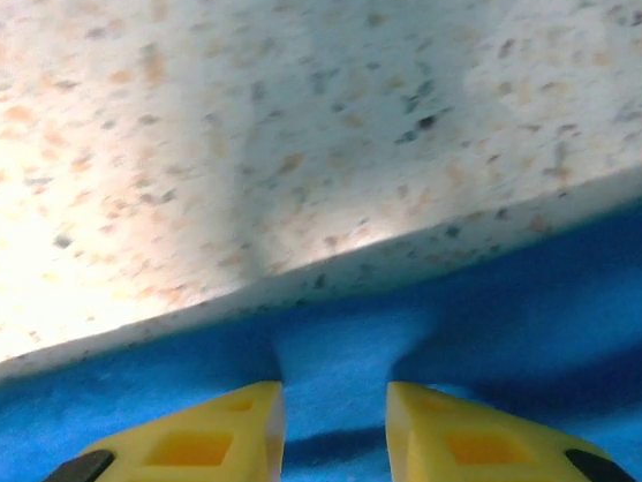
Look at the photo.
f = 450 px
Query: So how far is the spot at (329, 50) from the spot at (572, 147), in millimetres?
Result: about 41 millimetres
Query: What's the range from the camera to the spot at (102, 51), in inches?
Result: about 2.8 inches
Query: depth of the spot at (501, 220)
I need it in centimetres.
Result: about 7.7 centimetres
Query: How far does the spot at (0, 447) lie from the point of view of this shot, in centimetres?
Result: about 11.9 centimetres
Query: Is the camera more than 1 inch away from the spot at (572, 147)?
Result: yes
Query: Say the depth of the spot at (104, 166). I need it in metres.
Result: about 0.081 metres
